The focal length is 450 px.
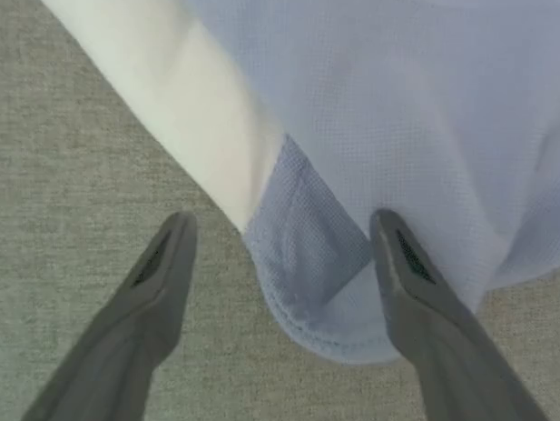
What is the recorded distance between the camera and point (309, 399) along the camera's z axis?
0.472 feet

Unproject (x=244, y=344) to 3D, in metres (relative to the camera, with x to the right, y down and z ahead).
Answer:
(-0.010, 0.039, 0.136)

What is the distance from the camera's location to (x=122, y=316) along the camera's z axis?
7.9 centimetres

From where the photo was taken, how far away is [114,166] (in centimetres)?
12.2

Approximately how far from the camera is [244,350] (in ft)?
0.45

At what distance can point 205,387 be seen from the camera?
0.444ft

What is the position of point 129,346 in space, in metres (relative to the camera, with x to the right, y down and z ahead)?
(-0.024, 0.022, 0.075)

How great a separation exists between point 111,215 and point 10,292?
0.03m

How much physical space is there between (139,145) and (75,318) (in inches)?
1.90

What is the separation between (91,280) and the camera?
12.3cm

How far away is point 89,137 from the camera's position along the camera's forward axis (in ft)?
0.39

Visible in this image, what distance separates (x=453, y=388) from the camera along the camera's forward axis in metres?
0.07

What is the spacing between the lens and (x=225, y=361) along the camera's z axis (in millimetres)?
136

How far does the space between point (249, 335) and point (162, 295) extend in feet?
0.18

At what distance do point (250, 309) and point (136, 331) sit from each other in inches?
2.34

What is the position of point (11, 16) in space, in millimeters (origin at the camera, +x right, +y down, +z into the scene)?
(-71, -51, 114)

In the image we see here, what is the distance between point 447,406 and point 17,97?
11.9cm

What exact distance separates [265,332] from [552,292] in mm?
100
